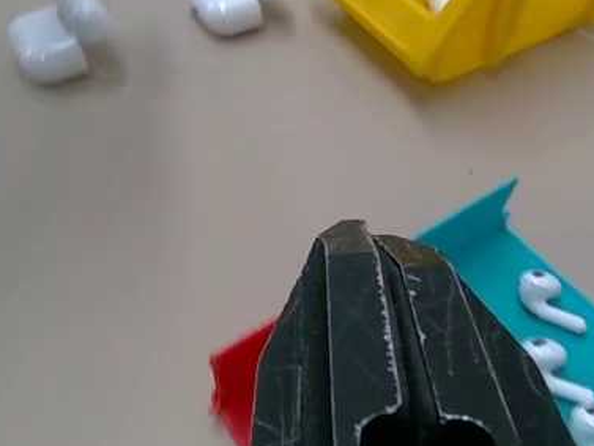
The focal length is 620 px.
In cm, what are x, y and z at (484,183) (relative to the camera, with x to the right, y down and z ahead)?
(8.8, -1.9, 28.6)

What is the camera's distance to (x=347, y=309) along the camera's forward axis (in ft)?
0.220

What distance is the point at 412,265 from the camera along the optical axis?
2.95 inches

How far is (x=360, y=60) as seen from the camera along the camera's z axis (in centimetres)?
34.5

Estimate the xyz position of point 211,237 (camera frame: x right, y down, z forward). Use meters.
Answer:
(-0.036, 0.006, 0.268)

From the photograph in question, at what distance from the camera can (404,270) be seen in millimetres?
74

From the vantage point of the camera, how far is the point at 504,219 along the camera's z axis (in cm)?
26.3

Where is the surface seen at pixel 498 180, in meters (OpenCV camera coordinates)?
(0.095, -0.020, 0.287)

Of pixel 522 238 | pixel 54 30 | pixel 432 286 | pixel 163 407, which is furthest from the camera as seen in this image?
pixel 54 30

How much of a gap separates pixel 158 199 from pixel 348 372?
23.2 cm

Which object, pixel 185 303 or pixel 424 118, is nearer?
pixel 185 303

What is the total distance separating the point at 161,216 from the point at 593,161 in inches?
8.15

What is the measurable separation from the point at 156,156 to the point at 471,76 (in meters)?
0.174

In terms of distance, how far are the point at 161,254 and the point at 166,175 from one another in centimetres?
4.5

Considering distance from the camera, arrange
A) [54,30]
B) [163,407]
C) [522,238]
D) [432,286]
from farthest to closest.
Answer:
[54,30], [522,238], [163,407], [432,286]

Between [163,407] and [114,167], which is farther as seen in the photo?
[114,167]

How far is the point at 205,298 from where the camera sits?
0.248m

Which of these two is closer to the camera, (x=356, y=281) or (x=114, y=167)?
(x=356, y=281)

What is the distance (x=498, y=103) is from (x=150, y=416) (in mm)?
229

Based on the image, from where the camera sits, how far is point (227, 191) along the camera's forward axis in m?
0.285

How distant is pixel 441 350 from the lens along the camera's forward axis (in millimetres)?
63

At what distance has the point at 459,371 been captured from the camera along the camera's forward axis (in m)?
0.062

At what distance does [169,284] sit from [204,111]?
4.15 inches
